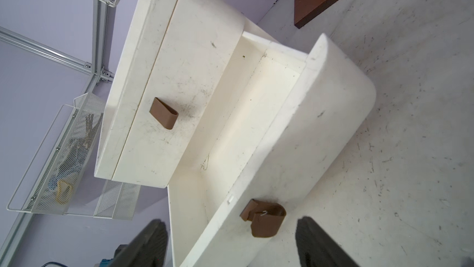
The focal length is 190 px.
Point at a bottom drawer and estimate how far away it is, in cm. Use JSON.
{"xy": [291, 102], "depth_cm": 13.2}
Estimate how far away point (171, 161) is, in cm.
27.2
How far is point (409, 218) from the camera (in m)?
0.17
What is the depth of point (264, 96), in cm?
26.5
